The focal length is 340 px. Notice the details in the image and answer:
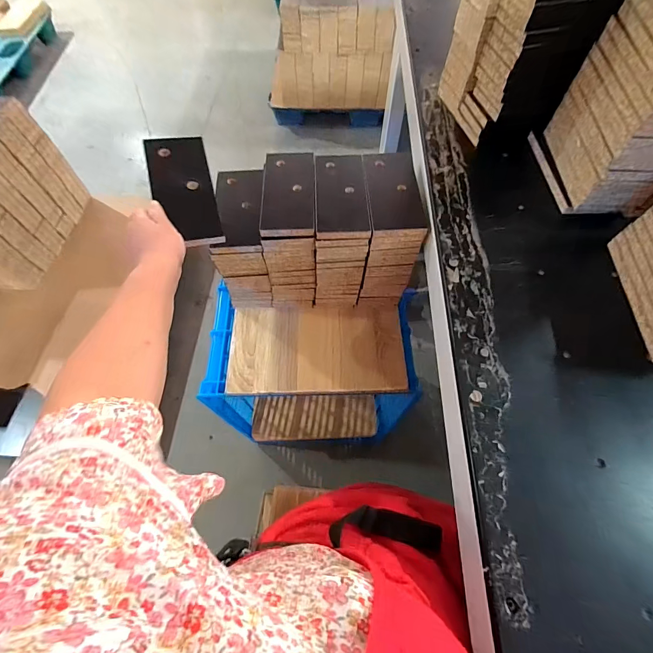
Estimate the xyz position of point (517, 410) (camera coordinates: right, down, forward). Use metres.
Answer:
(0.238, 0.106, 0.424)

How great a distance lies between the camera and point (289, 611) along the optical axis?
185mm

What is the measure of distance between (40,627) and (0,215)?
6.004ft

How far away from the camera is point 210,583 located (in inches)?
6.43

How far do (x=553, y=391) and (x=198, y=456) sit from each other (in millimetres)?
1233

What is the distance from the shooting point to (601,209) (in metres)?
0.525

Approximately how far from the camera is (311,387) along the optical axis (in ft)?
2.279

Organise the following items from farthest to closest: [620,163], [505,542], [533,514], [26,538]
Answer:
[620,163]
[533,514]
[505,542]
[26,538]

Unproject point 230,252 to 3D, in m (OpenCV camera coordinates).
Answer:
(-0.169, -0.129, 0.597)

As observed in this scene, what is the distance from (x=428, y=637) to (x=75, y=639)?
7.51 inches

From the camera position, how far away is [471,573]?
365 mm

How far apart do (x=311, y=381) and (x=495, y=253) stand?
1.340ft

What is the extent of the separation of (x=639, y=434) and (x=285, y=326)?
1.942 ft

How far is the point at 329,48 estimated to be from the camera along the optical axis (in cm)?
191.2

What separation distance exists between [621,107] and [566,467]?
1.500ft

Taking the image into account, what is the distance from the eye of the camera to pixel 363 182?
610 millimetres

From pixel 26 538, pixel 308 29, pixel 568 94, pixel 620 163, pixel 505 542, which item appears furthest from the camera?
pixel 308 29

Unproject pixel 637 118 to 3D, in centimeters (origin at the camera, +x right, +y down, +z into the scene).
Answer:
(37.7, -25.2, 41.1)

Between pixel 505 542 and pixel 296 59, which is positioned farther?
pixel 296 59

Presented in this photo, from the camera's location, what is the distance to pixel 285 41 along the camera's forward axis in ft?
6.298

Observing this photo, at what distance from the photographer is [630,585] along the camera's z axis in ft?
1.085

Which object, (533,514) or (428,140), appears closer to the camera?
(533,514)
